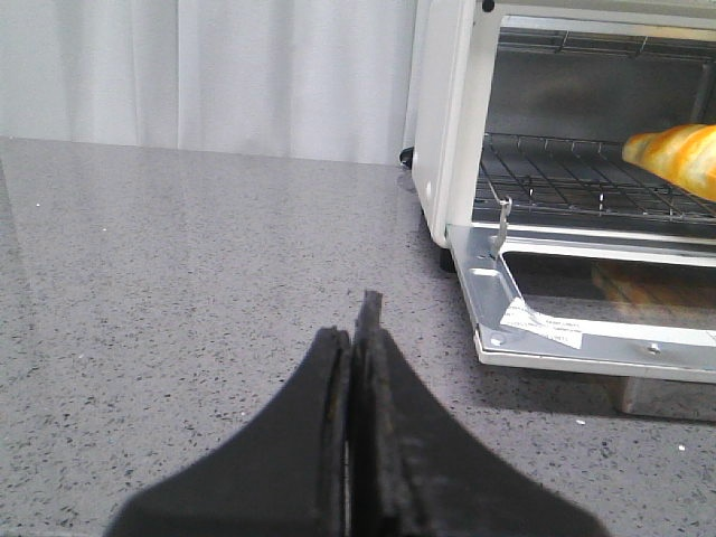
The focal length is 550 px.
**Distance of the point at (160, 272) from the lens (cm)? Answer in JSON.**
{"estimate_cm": 38.8}

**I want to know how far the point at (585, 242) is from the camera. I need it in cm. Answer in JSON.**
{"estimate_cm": 38.2}

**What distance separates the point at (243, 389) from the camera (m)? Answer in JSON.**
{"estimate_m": 0.268}

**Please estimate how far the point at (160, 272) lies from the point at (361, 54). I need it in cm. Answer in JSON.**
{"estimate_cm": 44.2}

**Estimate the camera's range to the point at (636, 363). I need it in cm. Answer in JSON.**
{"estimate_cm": 25.3}

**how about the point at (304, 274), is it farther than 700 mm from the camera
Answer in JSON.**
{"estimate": false}

